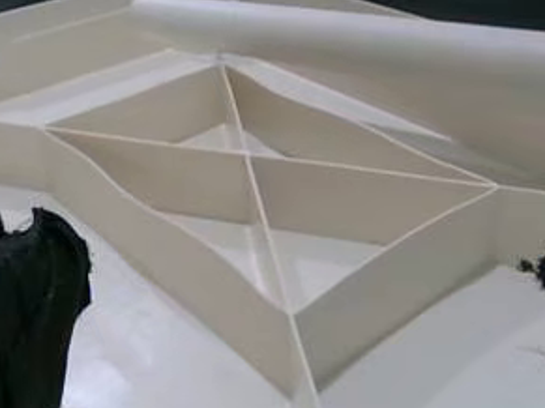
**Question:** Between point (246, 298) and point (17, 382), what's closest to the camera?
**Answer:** point (17, 382)

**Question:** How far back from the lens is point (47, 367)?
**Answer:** 90 millimeters

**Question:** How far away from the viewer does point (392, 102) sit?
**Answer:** 383 millimeters

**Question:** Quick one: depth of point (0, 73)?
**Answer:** 423 millimeters

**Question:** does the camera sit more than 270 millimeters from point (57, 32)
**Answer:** yes

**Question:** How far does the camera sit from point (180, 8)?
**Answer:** 394 millimeters

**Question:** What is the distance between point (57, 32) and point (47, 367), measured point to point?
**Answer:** 381 millimeters

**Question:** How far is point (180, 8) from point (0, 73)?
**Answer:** 112 millimeters

